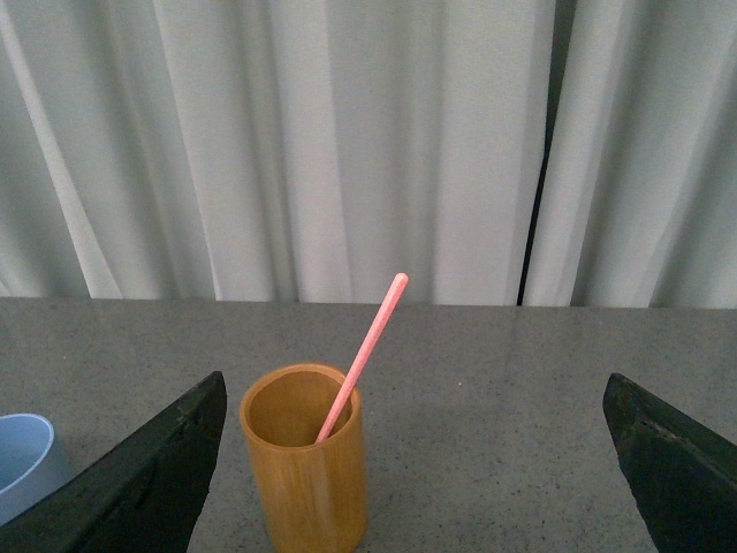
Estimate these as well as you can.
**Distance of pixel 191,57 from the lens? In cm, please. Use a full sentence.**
Pixel 191,57 lies at roughly 49.3 cm from the camera.

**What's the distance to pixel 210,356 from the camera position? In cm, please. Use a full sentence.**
The distance from the camera to pixel 210,356 is 56.4 cm.

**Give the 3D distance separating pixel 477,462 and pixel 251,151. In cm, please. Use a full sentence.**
Measured in 3D, the distance from pixel 477,462 to pixel 251,151 is 43.8 cm.

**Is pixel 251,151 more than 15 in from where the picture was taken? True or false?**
True.

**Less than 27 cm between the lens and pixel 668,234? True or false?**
False.

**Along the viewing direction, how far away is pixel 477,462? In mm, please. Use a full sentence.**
From the viewpoint of this photo, pixel 477,462 is 420 mm away.

